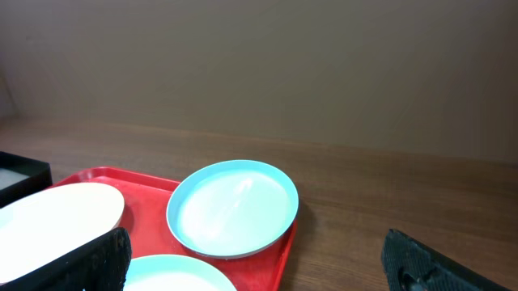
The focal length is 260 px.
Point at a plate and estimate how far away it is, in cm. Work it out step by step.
Position in the image: (232, 206)
Edges: (169, 225), (297, 193)
Apparent span = sqrt((297 - 169)**2 + (225 - 193)**2) = 132 px
Real span ~ 18.0 cm
Distance from the camera = focal length * real span / apparent span = 260 * 18.0 / 132 = 35.5 cm
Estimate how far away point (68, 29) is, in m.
0.677
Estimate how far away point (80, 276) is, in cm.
6.9
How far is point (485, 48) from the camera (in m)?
0.462
